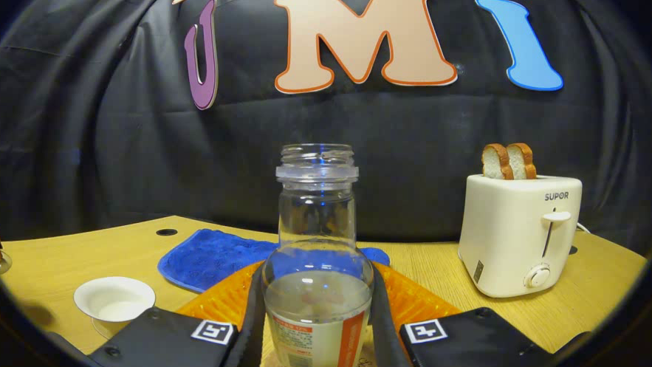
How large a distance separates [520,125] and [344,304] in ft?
1.527

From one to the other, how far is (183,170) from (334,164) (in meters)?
0.633

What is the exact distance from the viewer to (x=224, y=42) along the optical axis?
45.9 centimetres

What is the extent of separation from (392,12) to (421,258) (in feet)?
1.810

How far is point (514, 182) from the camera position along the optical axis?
204 millimetres

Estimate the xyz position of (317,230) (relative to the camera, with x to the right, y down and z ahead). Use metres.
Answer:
(-0.003, 0.023, 0.101)

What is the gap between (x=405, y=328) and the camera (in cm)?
6.8

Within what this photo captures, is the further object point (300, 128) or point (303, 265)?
point (300, 128)

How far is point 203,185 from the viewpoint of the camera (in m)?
0.565

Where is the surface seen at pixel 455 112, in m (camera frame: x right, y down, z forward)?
(0.235, -0.140, 0.360)

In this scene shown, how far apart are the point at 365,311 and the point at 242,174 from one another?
0.472 m

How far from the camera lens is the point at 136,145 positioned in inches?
23.70

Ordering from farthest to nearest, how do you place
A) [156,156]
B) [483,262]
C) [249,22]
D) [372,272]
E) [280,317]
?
[156,156]
[249,22]
[483,262]
[372,272]
[280,317]

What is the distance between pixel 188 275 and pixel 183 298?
0.162 ft

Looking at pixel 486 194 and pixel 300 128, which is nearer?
pixel 486 194

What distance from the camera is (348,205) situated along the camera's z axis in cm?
10.4

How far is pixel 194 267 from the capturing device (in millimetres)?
292

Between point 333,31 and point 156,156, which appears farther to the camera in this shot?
point 156,156

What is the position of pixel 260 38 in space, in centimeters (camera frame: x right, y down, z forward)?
(-15.2, -37.5, 43.0)

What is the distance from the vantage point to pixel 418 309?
0.087 m

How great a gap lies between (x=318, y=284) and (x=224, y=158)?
49.7 centimetres

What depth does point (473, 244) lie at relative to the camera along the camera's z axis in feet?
0.940

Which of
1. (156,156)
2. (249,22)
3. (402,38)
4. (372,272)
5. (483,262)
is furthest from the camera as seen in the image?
(156,156)
